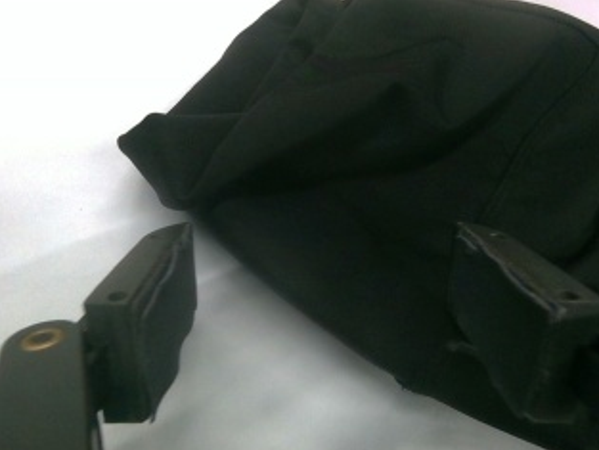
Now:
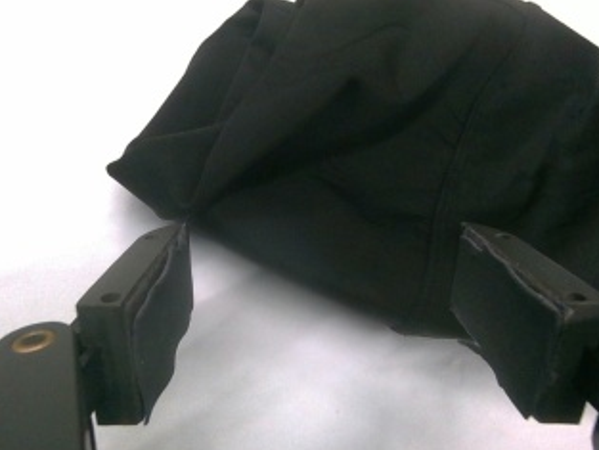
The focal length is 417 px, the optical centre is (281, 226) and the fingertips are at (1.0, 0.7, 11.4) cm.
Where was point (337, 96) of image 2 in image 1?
[373, 99]
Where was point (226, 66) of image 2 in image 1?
[261, 59]
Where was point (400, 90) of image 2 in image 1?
[445, 112]
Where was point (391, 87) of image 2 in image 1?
[435, 106]
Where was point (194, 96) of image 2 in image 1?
[224, 83]
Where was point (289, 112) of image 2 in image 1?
[320, 112]
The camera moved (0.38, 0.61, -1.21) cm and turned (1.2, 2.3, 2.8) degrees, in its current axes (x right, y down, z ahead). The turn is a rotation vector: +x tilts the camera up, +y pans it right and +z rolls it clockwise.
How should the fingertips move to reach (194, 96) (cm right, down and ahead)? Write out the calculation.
Match in image 1: (224, 83)
Lens distortion: small
Without the rotation = (224, 83) rotated by (-1.2, -2.3, -2.8) degrees = (201, 95)
Disparity in x = 201 − 194 = 7 px, too small to triangulate
Depth by eye ≈ 16.5 cm
Right of the camera = (x − centre x) × depth / focal length = (194 − 281) × 16.5 / 417 = -3.4 cm
Down from the camera = (y − centre y) × depth / focal length = (96 − 226) × 16.5 / 417 = -5.1 cm
From the fingertips = (right, down, depth) − fingertips = (-3.4, -5.1, 16.5) − (1.0, 0.7, 11.4) = (-4.4, -5.8, 5.1) cm
If I closed now, would that point be between the fingertips? no
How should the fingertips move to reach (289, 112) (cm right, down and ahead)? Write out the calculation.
Match in image 1: (320, 112)
Lens distortion: small
Without the rotation = (320, 112) rotated by (-1.2, -2.3, -2.8) degrees = (298, 120)
Disparity in x = 298 − 289 = 9 px, too small to triangulate
Depth by eye ≈ 14.0 cm
Right of the camera = (x − centre x) × depth / focal length = (289 − 281) × 14.0 / 417 = 0.3 cm
Down from the camera = (y − centre y) × depth / focal length = (112 − 226) × 14.0 / 417 = -3.8 cm
From the fingertips = (right, down, depth) − fingertips = (0.3, -3.8, 14.0) − (1.0, 0.7, 11.4) = (-0.7, -4.5, 2.6) cm
If I closed now, would that point be between the fingertips? no
